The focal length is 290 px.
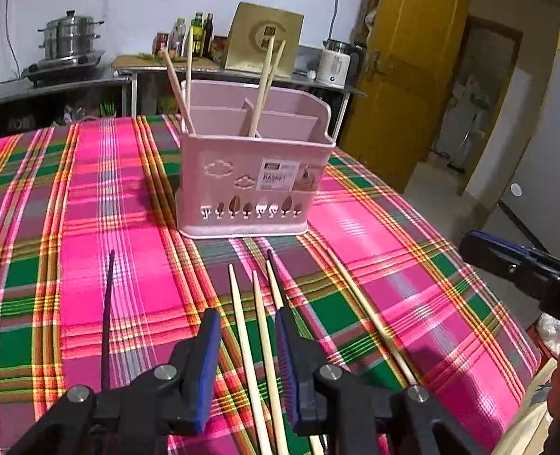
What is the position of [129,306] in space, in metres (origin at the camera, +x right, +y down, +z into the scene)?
(-0.120, 0.064, 0.206)

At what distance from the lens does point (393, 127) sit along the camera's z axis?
1710 mm

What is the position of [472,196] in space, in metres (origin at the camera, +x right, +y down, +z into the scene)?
(2.125, -0.361, 2.677)

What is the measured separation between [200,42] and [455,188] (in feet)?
9.81

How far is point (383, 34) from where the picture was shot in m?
1.25

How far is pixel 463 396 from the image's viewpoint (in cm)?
20.4

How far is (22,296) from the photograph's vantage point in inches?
6.79

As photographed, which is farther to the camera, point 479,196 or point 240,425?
point 479,196

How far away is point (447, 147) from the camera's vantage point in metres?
3.39

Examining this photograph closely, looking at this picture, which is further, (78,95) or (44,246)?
(78,95)

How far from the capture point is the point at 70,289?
0.646 feet

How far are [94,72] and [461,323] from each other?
1371 millimetres

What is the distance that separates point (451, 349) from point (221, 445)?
242 millimetres

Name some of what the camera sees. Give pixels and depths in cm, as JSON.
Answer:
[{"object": "counter", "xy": [13, 209], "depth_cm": 24.3}, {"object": "pink plastic basket", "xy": [250, 185], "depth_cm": 27.3}, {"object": "white kettle", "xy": [335, 60], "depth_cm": 120.4}, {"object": "single dark chopstick", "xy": [106, 318], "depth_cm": 19.0}, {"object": "steel steamer pot", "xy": [70, 34], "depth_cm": 75.6}]

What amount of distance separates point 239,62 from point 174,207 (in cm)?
102.4

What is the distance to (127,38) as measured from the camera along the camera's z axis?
1.11 metres

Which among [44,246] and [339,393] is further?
[44,246]

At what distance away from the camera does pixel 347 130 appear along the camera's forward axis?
156.1cm
